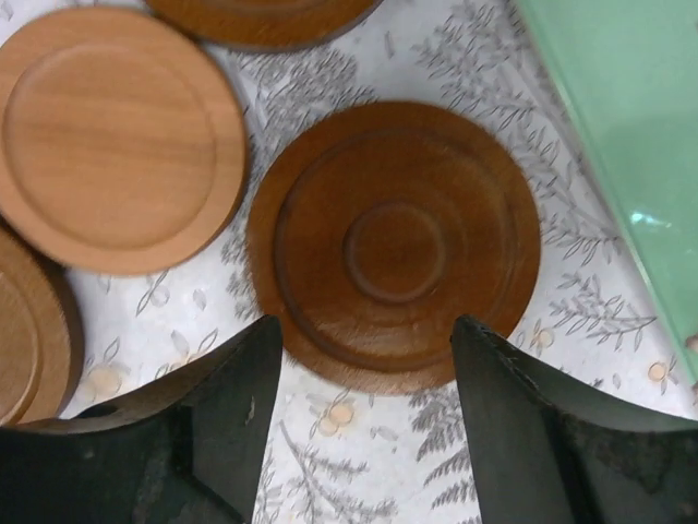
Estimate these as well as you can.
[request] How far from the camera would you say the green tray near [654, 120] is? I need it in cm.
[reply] 17
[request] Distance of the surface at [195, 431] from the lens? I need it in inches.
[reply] 3
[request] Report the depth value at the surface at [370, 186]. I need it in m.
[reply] 0.17
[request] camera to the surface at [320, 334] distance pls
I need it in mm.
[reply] 179
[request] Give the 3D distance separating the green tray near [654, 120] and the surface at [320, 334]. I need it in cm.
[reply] 15
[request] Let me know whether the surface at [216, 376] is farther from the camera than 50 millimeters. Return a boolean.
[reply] True
